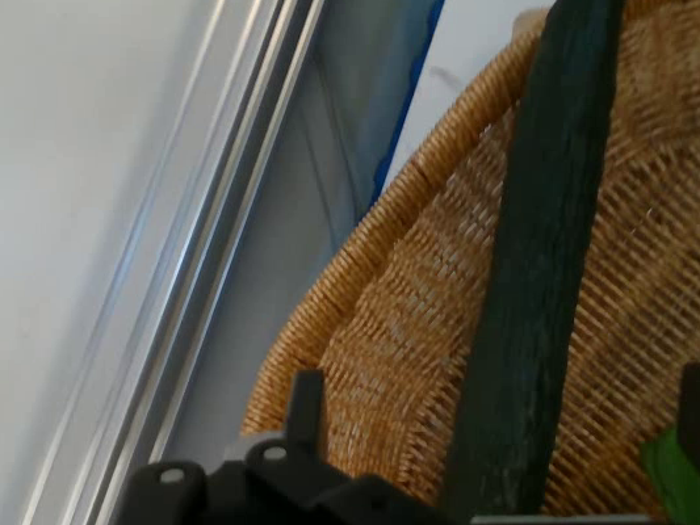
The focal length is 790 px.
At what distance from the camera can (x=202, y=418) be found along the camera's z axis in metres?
0.675

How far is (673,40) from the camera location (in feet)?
1.116

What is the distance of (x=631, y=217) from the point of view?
14.15 inches

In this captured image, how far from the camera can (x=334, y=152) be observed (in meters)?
0.772

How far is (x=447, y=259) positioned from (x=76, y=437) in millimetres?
288

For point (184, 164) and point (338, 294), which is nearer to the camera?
point (338, 294)

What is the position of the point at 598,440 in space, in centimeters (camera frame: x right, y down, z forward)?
(10.7, 7.7, 34.6)

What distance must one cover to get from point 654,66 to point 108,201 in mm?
349

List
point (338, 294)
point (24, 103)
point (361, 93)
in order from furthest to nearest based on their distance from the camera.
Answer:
point (361, 93), point (24, 103), point (338, 294)

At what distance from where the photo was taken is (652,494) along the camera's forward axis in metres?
0.332

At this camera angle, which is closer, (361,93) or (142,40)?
(142,40)

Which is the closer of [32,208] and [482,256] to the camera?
[482,256]

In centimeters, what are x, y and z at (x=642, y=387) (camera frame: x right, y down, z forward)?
(12.6, 5.4, 34.5)

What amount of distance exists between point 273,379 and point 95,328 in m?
0.215

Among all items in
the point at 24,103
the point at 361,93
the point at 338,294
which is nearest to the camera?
the point at 338,294

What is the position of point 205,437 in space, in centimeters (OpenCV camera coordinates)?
(-12.3, 15.0, 68.4)

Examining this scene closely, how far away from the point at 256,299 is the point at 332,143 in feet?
0.564

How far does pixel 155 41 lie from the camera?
21.03 inches

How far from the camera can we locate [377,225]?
346 millimetres

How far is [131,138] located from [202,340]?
5.71 inches

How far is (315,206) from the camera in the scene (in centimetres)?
75.9

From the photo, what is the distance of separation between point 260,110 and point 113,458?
0.247 meters

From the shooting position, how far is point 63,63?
47.9 cm
